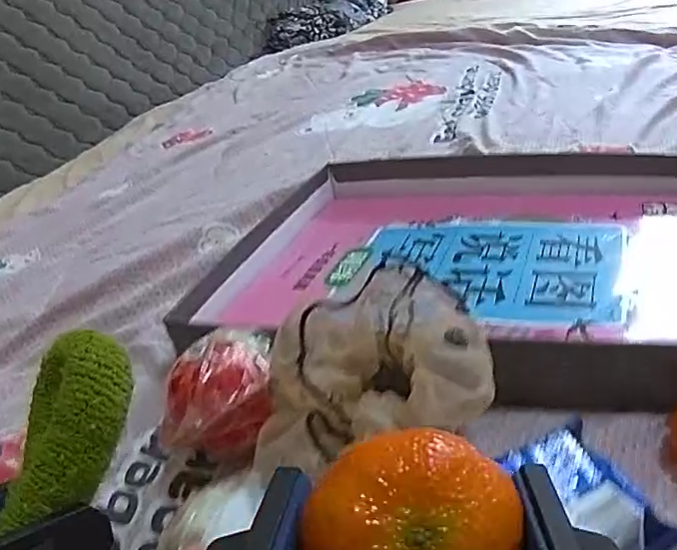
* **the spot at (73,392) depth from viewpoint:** 14.9 cm
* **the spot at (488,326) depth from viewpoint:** 29.6 cm
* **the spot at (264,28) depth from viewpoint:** 140.5 cm
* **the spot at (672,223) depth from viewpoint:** 34.6 cm
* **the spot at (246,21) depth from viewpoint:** 134.4 cm
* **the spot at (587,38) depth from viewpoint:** 81.2 cm
